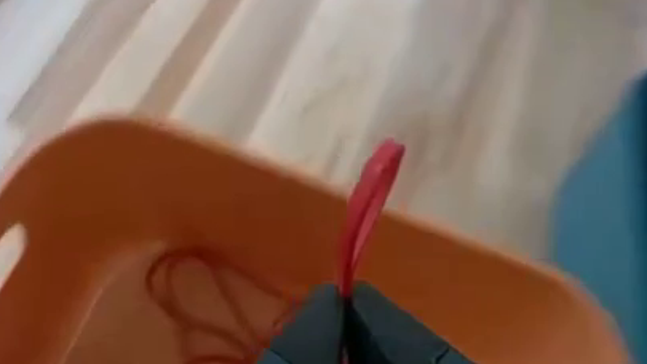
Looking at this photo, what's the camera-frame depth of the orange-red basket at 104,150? 7.1 in
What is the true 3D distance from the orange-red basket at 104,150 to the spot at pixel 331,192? 3.2 in
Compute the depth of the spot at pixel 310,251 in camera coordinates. 8.2 in
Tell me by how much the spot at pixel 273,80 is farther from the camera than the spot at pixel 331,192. 4.8 in
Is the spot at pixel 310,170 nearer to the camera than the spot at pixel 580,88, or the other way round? the spot at pixel 310,170
